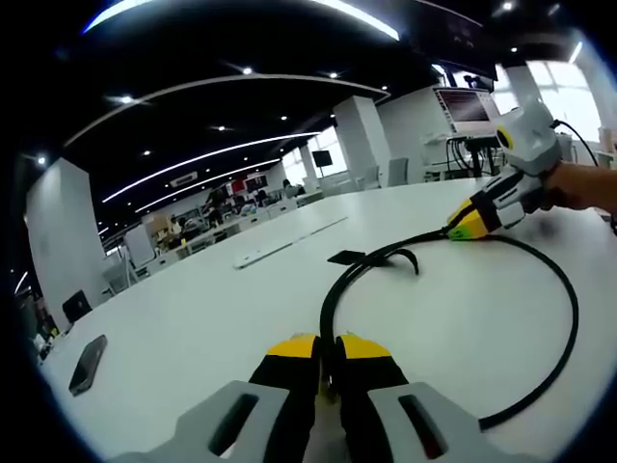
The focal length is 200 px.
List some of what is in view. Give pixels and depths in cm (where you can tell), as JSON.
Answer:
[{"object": "monitor", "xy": [468, 108], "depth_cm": 57.6}, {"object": "flat grey strip", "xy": [290, 236]}, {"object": "dark phone", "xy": [88, 352]}, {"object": "white desk", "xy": [193, 309], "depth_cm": 24.3}, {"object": "black charging cable", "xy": [576, 313]}]

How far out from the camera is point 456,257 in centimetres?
18.1

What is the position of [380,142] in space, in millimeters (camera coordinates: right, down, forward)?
(1244, -2124, 4085)

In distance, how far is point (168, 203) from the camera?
4.917 m

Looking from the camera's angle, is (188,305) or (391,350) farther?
(188,305)

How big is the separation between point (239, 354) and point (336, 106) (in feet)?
17.275

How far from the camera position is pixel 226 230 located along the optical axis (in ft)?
7.639

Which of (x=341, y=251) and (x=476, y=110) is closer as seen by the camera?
(x=341, y=251)

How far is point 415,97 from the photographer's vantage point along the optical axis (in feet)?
12.719

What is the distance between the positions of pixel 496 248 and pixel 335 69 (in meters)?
4.017

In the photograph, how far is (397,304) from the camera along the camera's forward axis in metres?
0.151

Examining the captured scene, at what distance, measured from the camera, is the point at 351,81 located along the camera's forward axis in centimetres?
329.2

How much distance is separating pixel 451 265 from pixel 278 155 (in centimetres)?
637.7

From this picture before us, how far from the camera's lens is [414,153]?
4.533 meters

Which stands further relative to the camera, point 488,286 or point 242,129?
point 242,129

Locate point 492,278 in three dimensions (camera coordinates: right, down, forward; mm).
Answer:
(142, 34, 127)

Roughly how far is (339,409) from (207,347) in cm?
14.3

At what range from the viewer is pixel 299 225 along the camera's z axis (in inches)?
24.42
